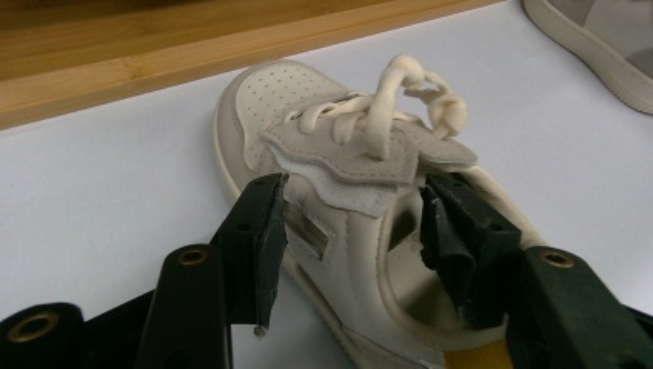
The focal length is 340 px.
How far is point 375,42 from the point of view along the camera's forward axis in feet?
0.791

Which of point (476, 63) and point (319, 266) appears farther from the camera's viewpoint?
point (476, 63)

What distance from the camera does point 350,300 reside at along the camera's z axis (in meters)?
0.094

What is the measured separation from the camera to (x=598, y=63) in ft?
0.879

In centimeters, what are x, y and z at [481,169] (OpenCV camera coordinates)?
(4.2, -0.4, 9.1)

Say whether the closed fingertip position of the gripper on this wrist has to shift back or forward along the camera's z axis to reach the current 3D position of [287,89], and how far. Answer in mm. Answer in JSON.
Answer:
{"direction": "forward", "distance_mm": 29}

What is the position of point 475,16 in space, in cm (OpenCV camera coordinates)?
(12.9, -14.7, 29.0)

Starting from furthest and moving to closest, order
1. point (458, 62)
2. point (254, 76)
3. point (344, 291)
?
1. point (458, 62)
2. point (254, 76)
3. point (344, 291)

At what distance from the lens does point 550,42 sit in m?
0.288

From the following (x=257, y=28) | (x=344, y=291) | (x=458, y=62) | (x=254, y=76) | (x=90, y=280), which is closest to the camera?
(x=344, y=291)

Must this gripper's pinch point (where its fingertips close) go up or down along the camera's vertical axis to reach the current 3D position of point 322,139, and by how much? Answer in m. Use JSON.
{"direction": "up", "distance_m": 0.022}

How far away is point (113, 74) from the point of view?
0.560ft

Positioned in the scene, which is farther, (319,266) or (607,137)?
(607,137)

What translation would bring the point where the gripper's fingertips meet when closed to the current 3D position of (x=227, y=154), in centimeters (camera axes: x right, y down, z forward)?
(-5.0, -2.0, 2.4)

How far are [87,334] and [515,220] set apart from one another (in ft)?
0.329

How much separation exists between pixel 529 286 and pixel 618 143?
235 mm

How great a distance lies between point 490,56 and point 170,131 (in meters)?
0.237

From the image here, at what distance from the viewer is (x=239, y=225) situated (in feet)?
0.242

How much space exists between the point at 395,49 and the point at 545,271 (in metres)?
0.211

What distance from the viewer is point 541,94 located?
0.243 metres

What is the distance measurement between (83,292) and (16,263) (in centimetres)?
2.9

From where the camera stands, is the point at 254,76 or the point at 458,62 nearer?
the point at 254,76

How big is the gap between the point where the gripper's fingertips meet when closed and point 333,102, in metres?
0.037

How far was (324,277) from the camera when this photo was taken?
0.103 metres

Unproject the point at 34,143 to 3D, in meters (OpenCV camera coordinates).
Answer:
(-0.134, -0.019, 0.152)

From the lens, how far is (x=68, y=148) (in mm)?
154

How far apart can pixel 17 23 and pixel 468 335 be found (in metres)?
0.259
